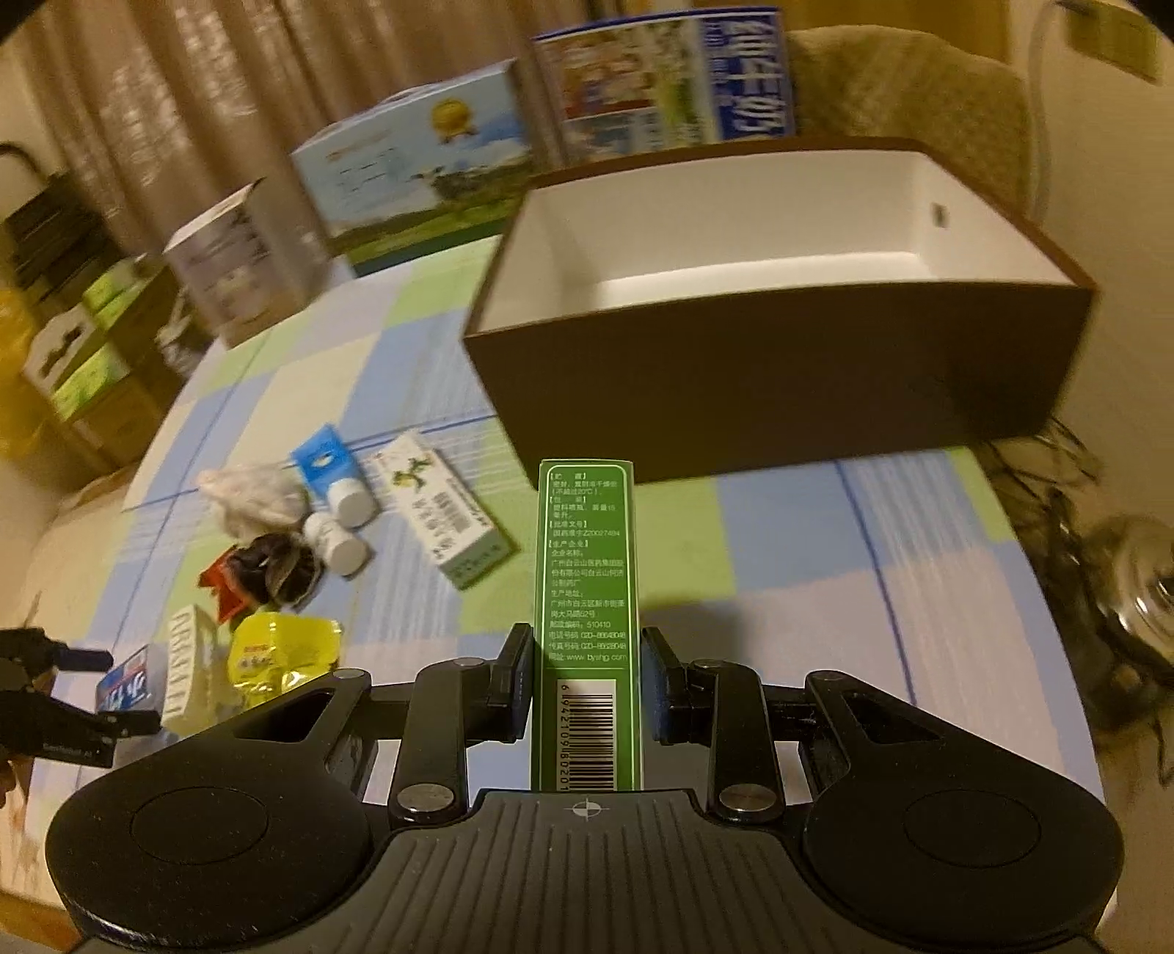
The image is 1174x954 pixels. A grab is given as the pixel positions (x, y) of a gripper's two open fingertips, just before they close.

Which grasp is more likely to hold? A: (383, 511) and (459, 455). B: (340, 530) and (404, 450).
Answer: A

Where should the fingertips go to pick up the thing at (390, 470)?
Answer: [[400, 531], [469, 477]]

